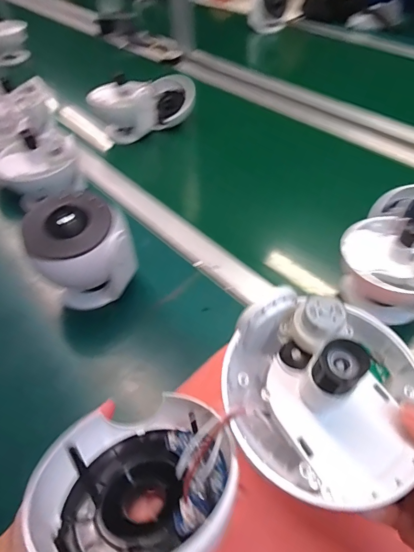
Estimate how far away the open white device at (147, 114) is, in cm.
75.0
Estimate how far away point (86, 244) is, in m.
0.41
